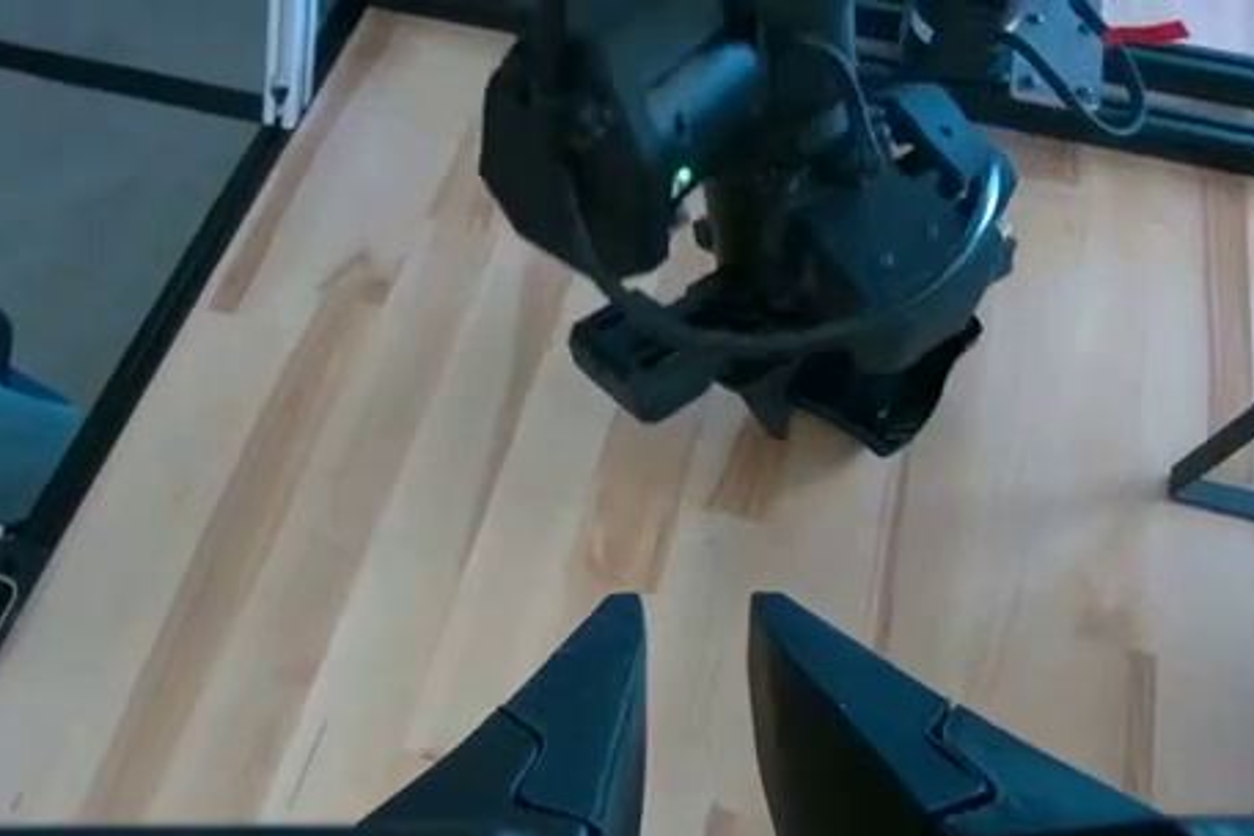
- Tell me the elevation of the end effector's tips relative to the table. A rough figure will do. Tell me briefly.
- The tool tip's height over the table is 279 millimeters.
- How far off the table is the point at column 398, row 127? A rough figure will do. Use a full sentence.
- Relative to the table, the height of the point at column 398, row 127 is 0 millimeters.
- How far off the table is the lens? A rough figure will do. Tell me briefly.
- The lens's height over the table is 386 millimeters.
